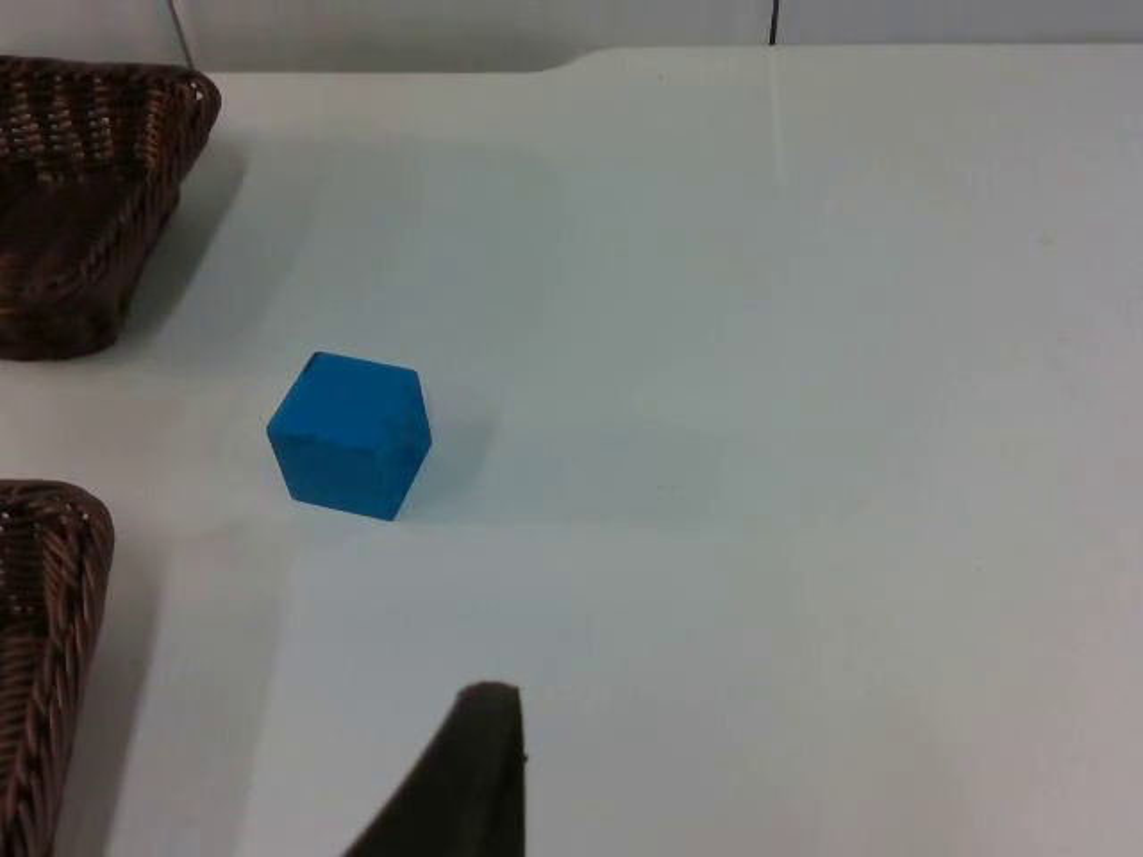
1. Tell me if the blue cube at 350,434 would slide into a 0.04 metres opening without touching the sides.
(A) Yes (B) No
B
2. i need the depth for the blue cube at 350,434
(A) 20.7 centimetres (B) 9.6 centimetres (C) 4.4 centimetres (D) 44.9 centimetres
D
